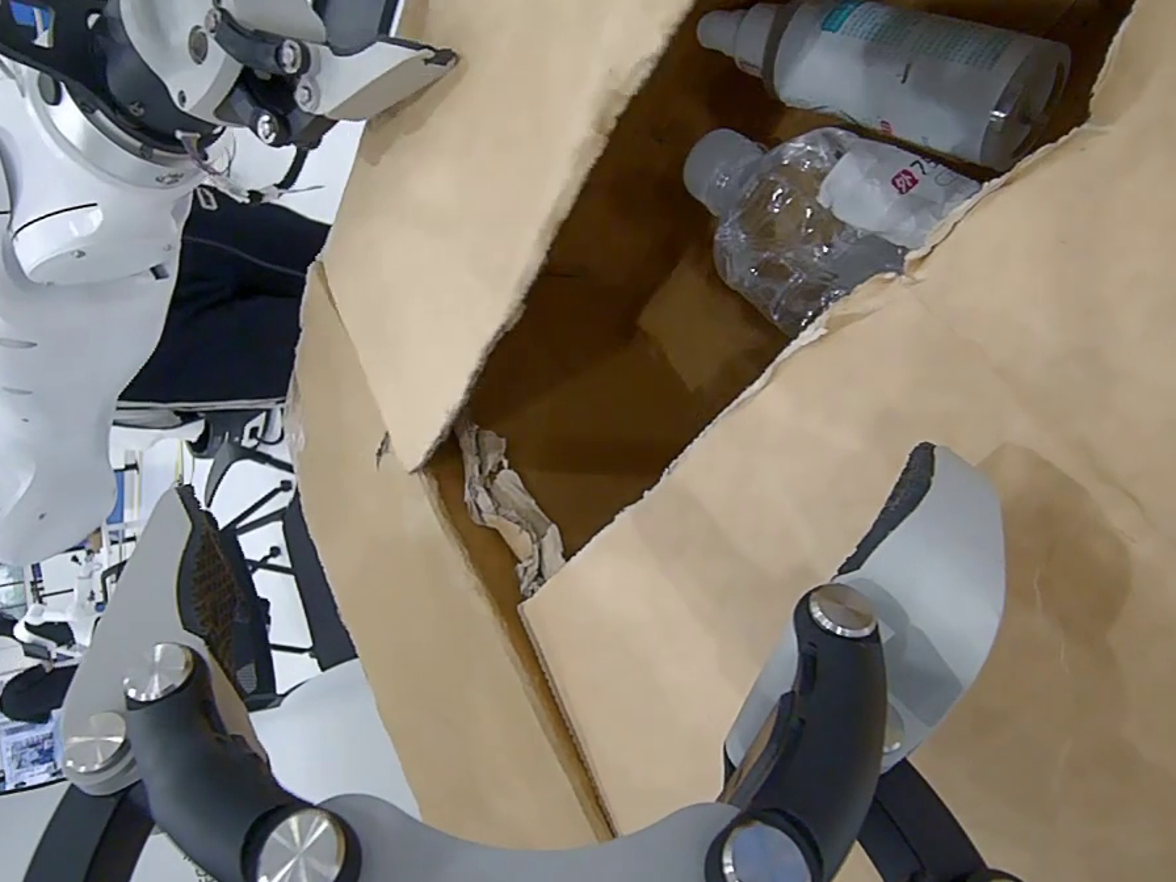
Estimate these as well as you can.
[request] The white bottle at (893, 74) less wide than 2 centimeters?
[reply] no
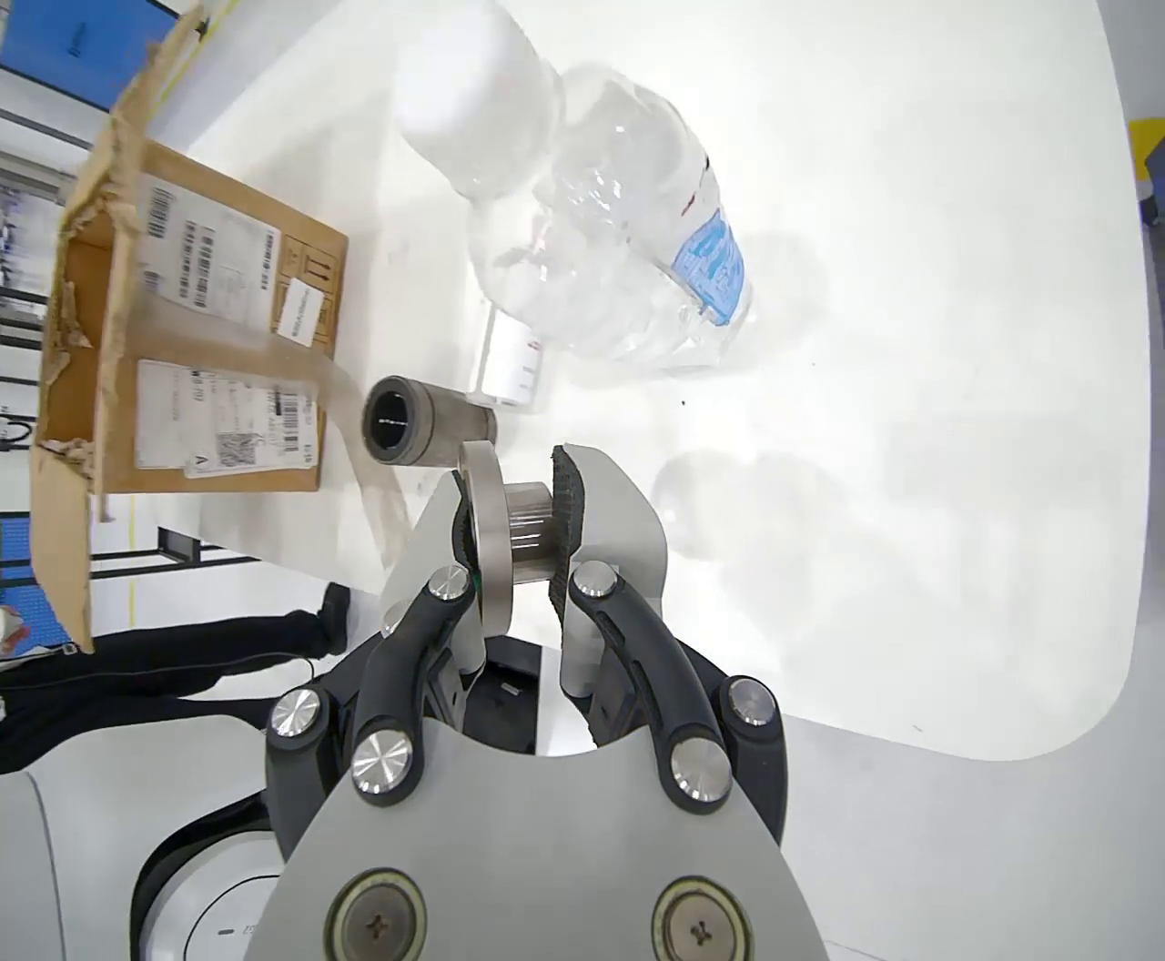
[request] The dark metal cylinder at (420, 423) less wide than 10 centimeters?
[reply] yes
